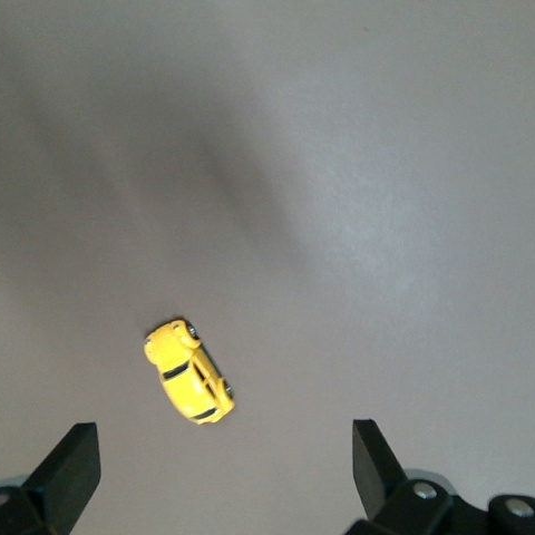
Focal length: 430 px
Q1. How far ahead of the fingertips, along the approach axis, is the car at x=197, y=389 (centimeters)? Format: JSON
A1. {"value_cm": 21.4}

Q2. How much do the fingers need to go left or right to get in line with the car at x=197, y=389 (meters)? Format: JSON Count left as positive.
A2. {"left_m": 0.039}

